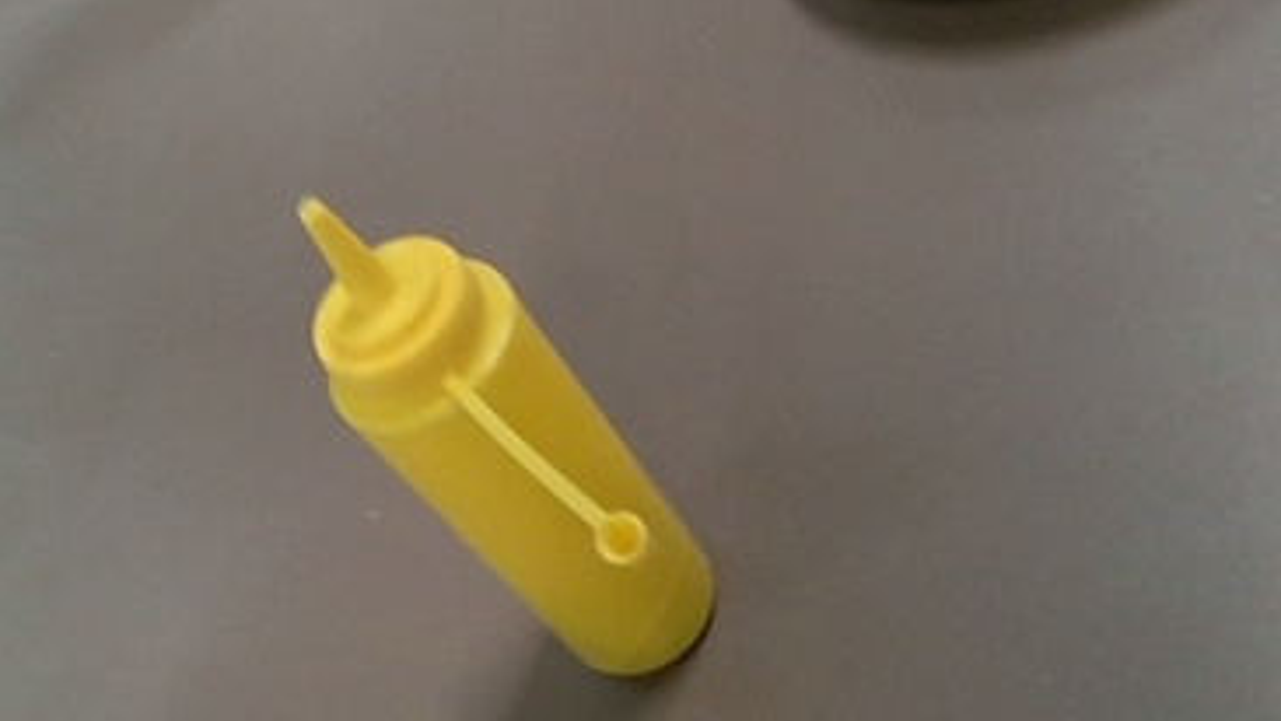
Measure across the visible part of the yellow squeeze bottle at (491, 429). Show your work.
Real size ≈ 4.5 cm
Endpoints: (424, 495), (562, 361)
Size in pixels = √((562 - 424)² + (495 - 361)²) = 192 px
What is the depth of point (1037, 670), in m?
0.34
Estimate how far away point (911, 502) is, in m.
0.38
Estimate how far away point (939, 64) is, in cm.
47.0
